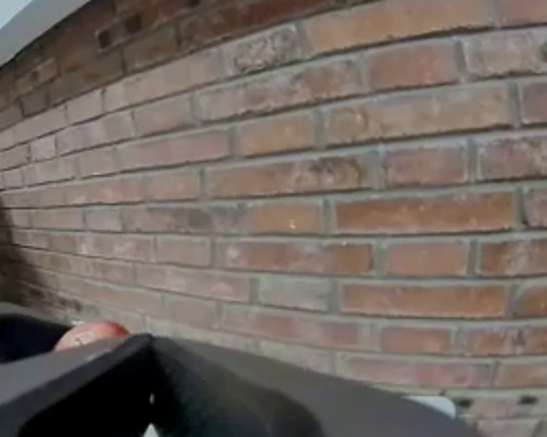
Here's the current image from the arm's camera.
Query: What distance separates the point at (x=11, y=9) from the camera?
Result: 30.8 centimetres
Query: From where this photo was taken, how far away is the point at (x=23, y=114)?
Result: 54.0 centimetres
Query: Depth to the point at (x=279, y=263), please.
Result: 46.2 centimetres
